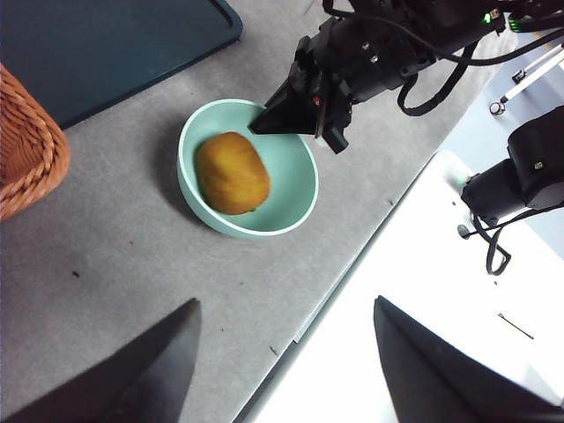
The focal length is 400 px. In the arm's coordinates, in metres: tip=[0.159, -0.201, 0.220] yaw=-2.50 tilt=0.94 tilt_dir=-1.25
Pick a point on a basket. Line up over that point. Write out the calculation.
Basket: pixel (33, 147)
Spot straight below the gripper: (178, 385)
Gap right in the image ≈ -0.116 m
Gap up in the image ≈ 0.124 m
Image right, in the arm's axes = (cos(yaw), sin(yaw)) = (cos(-2.50), sin(-2.50)) = (-0.801, -0.598)
Image up, in the arm's axes = (-sin(yaw), cos(yaw)) = (0.598, -0.801)
Move = gap right × image right + gap up × image up = -0.116 × (-0.801, -0.598) + 0.124 × (0.598, -0.801) = (0.167, -0.030) m
New position = tip + move = (0.159, -0.201) + (0.167, -0.030) = (0.326, -0.231) m
Length of the move = √(0.167² + (-0.030)²) = 0.170 m
Lined up before the move (within 0.02 m)? 0.170 ≥ 0.02, so no
